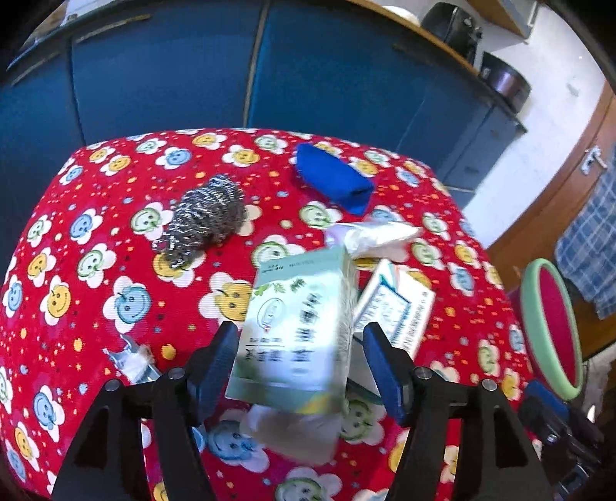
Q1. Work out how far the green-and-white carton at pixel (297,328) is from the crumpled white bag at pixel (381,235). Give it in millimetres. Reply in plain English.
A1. Somewhere around 101 millimeters.

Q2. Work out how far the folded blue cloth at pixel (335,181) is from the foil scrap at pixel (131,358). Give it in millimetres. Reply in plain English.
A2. Somewhere around 197 millimeters.

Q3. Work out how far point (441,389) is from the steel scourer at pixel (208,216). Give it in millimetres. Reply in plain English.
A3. Somewhere around 151 millimeters.

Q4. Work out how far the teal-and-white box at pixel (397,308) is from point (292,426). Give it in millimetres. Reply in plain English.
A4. Somewhere around 98 millimeters.

